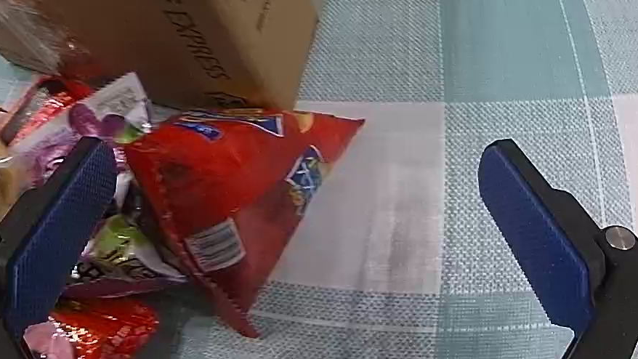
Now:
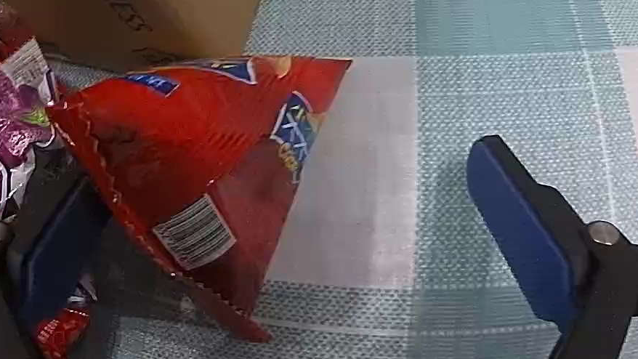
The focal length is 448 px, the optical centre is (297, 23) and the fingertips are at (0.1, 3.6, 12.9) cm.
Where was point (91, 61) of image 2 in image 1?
[162, 99]
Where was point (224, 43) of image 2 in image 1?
[284, 90]
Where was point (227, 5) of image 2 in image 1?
[287, 57]
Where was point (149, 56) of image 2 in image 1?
[219, 99]
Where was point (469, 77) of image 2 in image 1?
[488, 120]
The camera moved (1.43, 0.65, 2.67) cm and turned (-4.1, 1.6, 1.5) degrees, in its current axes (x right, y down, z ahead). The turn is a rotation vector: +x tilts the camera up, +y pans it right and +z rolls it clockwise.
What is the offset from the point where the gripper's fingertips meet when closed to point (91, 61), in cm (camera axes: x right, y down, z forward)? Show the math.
In image 1: (162, 99)
Lens distortion: too large to triangulate
Depth ≈ 16.2 cm
Right of the camera ≈ -8.1 cm
Down from the camera ≈ 1.5 cm
From the fingertips = (right, down, depth) − fingertips = (-8.1, 1.5, 16.2) − (0.1, 3.6, 12.9) = (-8.2, -2.1, 3.3) cm
Between the fingers? no
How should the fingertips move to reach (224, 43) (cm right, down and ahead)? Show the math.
In image 1: (284, 90)
Lens distortion: small
Corrected for the turn = (284, 90) rotated by (4.1, -1.6, -1.5) degrees = (273, 58)
Shift in x = 273 − 224 = 49 px
Pixels from centre = 273 − 297 = -24 px
Depth = (focal length × move right − pixels from centre × move ahead) ÷ shift = (448 × 1.43 − (-24) × 2.67) ÷ 49 = (640.64 − (-64.08)) ÷ 49 = 704.72 ÷ 49 = 14.4 cm
Right of the camera = (x − centre x) × depth ÷ focal length = (224 − 297) × 14.4 ÷ 448 = -2.3 cm
Down from the camera = (y − centre y) × depth ÷ focal length = (43 − 23) × 14.4 ÷ 448 = 0.6 cm
From the fingertips = (right, down, depth) − fingertips = (-2.3, 0.6, 14.4) − (0.1, 3.6, 12.9) = (-2.4, -3.0, 1.5) cm
Between the fingers? no
